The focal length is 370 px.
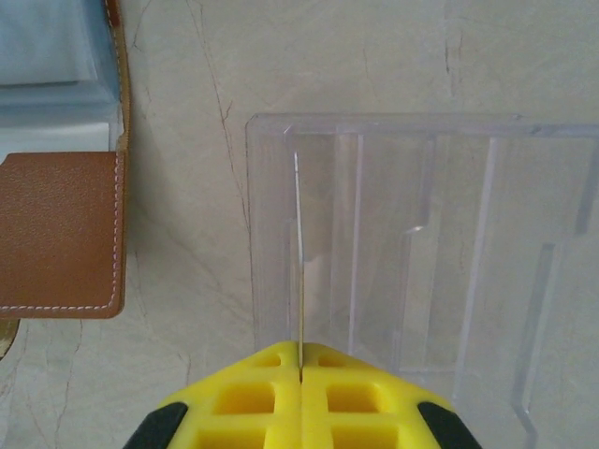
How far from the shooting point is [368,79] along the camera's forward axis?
0.127m

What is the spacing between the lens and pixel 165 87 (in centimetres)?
13.1

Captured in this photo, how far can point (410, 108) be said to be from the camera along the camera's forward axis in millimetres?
129

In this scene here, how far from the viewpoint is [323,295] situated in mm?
151

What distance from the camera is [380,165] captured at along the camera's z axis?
135 mm

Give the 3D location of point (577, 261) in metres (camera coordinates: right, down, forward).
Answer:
(0.110, 0.014, 0.141)

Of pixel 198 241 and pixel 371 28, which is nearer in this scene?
pixel 371 28

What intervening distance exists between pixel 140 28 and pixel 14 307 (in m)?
0.105

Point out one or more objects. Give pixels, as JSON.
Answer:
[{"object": "thin credit card", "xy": [299, 253]}, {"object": "clear plastic tray", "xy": [421, 253]}]

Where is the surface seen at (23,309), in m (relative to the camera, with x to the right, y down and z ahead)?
(-0.092, 0.028, 0.123)

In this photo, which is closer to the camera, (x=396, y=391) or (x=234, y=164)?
(x=396, y=391)

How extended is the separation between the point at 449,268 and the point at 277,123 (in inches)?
3.44

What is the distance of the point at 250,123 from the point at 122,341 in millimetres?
112

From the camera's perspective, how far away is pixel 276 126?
0.437ft

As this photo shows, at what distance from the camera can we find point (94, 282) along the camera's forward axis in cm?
12.4

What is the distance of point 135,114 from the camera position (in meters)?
0.135

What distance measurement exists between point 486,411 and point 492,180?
0.105 meters

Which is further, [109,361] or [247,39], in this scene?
[109,361]
